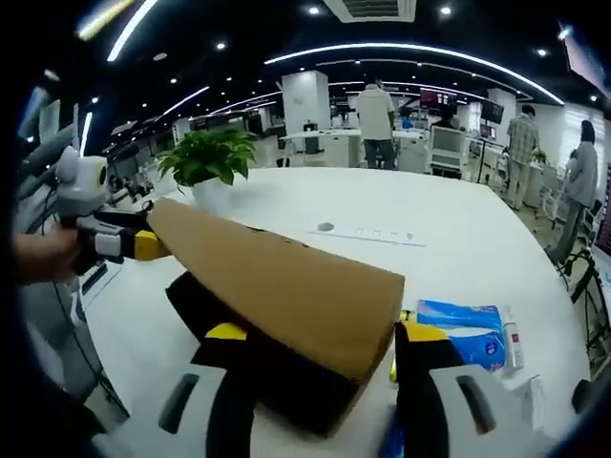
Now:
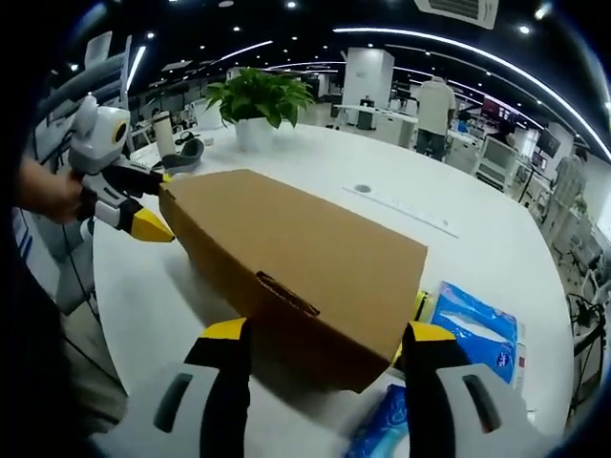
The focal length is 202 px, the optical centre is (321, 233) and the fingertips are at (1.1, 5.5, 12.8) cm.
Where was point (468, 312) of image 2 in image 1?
[447, 321]
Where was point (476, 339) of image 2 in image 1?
[461, 340]
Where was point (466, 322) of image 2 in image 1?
[447, 329]
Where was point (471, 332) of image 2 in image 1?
[453, 336]
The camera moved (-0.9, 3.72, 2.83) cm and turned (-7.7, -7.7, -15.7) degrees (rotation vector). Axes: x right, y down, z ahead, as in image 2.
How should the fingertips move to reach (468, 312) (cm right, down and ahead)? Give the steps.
Match in image 1: (447, 321)
Lens distortion: too large to triangulate
Depth: about 15.9 cm
Right of the camera: about 15.5 cm
Down from the camera: about 8.4 cm
Offset = (right, down, depth) - fingertips = (15.5, 8.4, 15.9) - (1.1, 5.5, 12.8) = (14.4, 2.9, 3.1) cm
Between the fingers? no
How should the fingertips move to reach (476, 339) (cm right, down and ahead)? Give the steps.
Match in image 1: (461, 340)
Lens distortion: too large to triangulate
Depth: about 13.6 cm
Right of the camera: about 15.7 cm
Down from the camera: about 10.7 cm
Offset = (right, down, depth) - fingertips = (15.7, 10.7, 13.6) - (1.1, 5.5, 12.8) = (14.6, 5.2, 0.8) cm
Between the fingers? no
